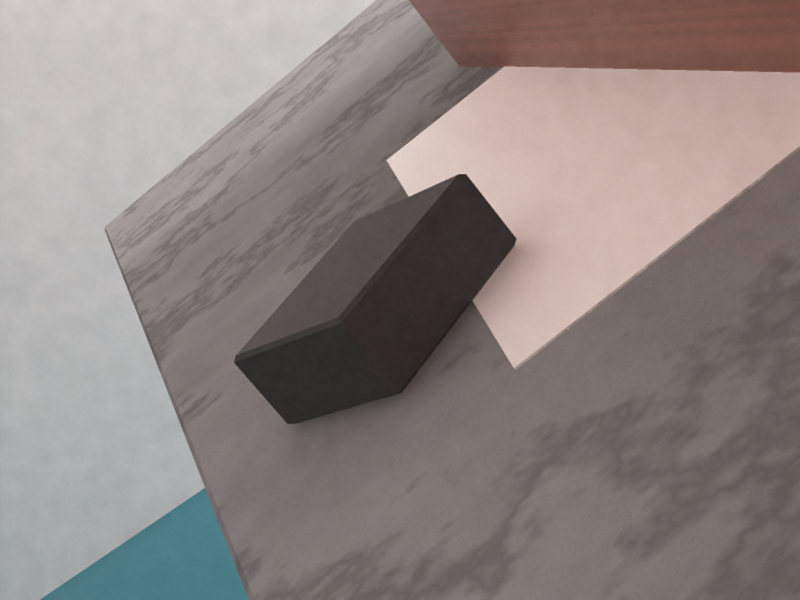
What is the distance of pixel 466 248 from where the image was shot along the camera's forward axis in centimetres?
38.3

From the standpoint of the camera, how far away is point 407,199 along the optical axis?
0.403 m

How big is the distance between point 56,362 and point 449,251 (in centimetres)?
335.4

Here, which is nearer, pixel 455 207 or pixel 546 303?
pixel 546 303

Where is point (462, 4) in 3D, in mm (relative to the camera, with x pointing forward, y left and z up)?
(573, -24, 113)

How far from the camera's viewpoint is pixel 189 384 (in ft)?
1.678

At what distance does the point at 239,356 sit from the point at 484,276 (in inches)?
2.63

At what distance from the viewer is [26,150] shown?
134.52 inches

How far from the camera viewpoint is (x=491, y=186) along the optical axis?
458 millimetres

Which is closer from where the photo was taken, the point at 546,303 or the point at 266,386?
the point at 546,303

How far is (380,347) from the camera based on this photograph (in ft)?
1.177

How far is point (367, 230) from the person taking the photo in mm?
405

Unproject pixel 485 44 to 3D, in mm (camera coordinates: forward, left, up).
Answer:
(587, -34, 100)

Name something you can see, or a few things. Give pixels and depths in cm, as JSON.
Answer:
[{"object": "block", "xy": [377, 302], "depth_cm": 36.1}]

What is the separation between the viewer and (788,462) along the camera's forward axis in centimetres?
22.5

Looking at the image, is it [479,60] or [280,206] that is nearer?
[479,60]

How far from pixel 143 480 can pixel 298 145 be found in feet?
10.064

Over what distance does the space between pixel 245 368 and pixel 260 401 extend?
0.163 ft
